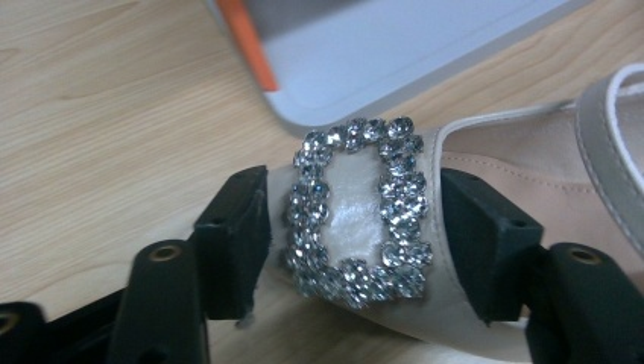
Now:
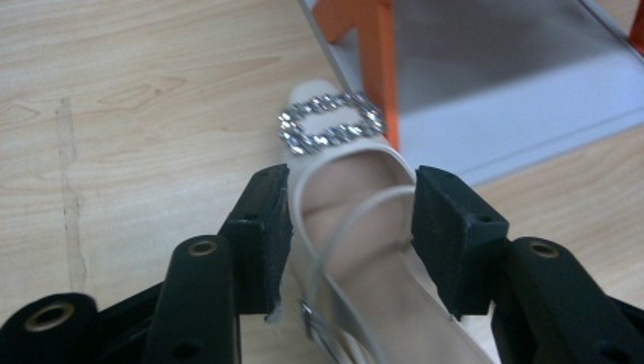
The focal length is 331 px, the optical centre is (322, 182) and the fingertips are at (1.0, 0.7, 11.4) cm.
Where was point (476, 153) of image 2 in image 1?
[388, 60]
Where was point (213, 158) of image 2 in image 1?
[48, 135]
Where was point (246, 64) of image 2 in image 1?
[95, 17]
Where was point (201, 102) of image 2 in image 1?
[36, 72]
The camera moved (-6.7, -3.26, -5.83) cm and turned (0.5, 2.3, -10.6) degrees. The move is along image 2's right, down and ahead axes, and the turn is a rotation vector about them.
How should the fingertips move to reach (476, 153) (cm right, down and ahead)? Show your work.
Match in image 1: (388, 60)
Lens distortion: small
Without the rotation = (388, 60) rotated by (-0.5, -2.3, 10.6) degrees = (395, 77)
Parallax in x = 395 - 476 = -81 px
Pixels from centre = 395 - 322 = 73 px
Depth = (focal length * move right - pixels from centre * move ahead) / parallax = (331 * (-6.7) - 73 * (-5.83)) / (-81) = (-2217.7 - (-425.59)) / (-81) = -1792.11 / (-81) = 22.1 cm
Right of the camera = (x - centre x) * depth / focal length = (476 - 322) * 22.1 / 331 = 10.3 cm
Down from the camera = (y - centre y) * depth / focal length = (153 - 182) * 22.1 / 331 = -1.9 cm
From the fingertips = (right, down, depth) - fingertips = (10.3, -1.9, 22.1) - (1.0, 0.7, 11.4) = (9.3, -2.6, 10.7) cm
Between the fingers? no
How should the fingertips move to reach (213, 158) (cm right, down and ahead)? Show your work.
Match in image 1: (48, 135)
Lens distortion: small
Without the rotation = (48, 135) rotated by (-0.5, -2.3, 10.6) degrees = (39, 84)
Parallax in x = 39 - 213 = -174 px
Pixels from centre = 39 - 322 = -283 px
Depth = (focal length * move right - pixels from centre * move ahead) / parallax = (331 * (-6.7) - (-283) * (-5.83)) / (-174) = (-2217.7 - 1649.89) / (-174) = -3867.59 / (-174) = 22.2 cm
Right of the camera = (x - centre x) * depth / focal length = (213 - 322) * 22.2 / 331 = -7.3 cm
Down from the camera = (y - centre y) * depth / focal length = (158 - 182) * 22.2 / 331 = -1.6 cm
From the fingertips = (right, down, depth) - fingertips = (-7.3, -1.6, 22.2) - (1.0, 0.7, 11.4) = (-8.3, -2.3, 10.8) cm
Between the fingers? no
